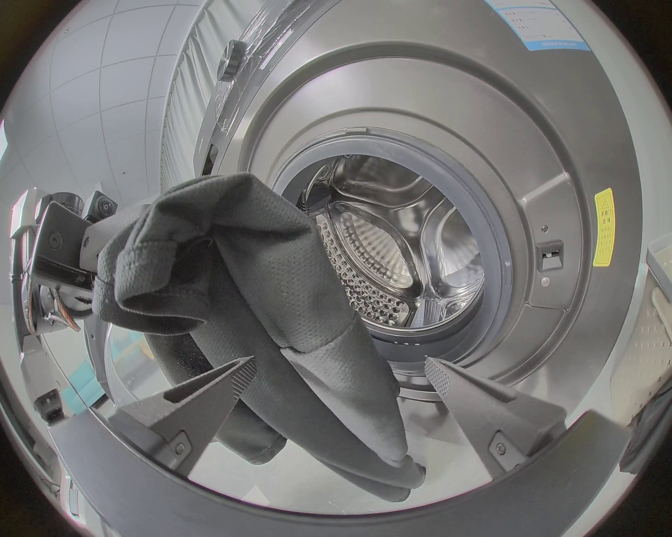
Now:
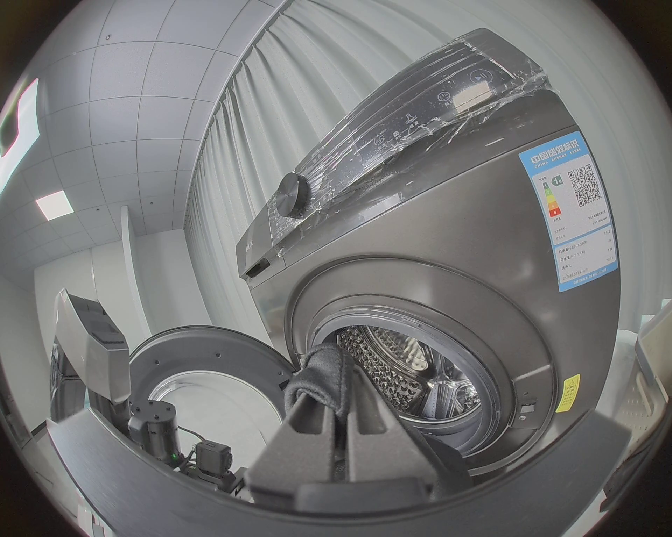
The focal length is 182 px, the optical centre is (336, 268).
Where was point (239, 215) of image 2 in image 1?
hidden
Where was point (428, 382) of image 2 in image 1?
[415, 301]
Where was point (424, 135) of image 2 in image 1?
out of view
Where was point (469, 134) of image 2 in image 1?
out of view
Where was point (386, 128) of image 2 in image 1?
out of view
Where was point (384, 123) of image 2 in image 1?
out of view
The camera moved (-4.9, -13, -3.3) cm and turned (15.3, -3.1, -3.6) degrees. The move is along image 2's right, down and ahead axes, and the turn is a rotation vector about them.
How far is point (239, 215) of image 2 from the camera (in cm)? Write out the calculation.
In image 1: hidden, so can't triangulate
Depth ~ 140.0 cm
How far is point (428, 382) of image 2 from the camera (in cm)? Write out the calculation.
In image 1: (415, 301)
Lens distortion: too large to triangulate
Depth ~ 49.9 cm
